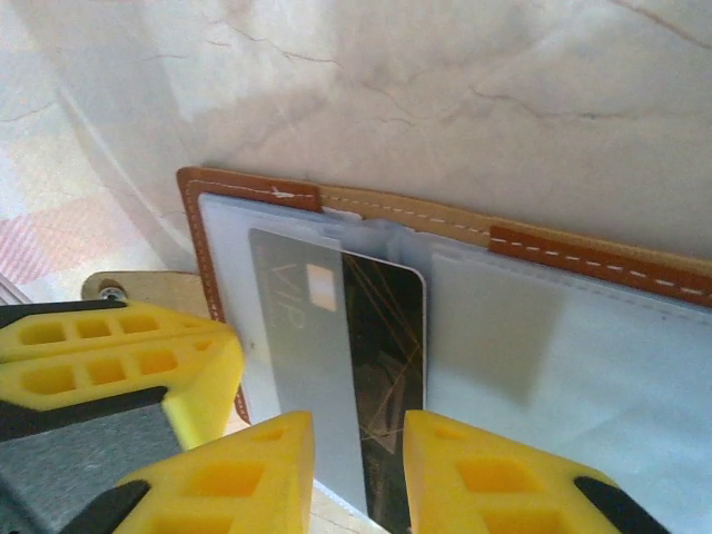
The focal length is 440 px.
Relative to the jaws, the side-to-side position of the banded credit card at <347, 306> is 0.2 centimetres left.
To aim the arm at the card holder at <570, 345>, jog it 3.7 centimetres right and 2.7 centimetres up.
The up/down move of the end effector in its own frame that lines it up with the banded credit card at <347, 306> is 1.9 centimetres up.
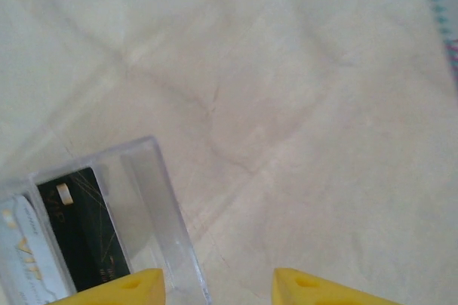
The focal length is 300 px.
Relative to the jaws, the side-to-side position of the black card at <80, 220> is 7.7 centimetres left.
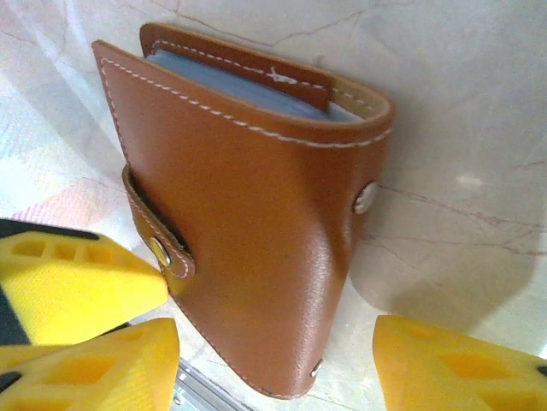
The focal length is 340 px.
Relative to the jaws, the side-to-side position of the card holder at <249, 179> is 0.5 centimetres left.
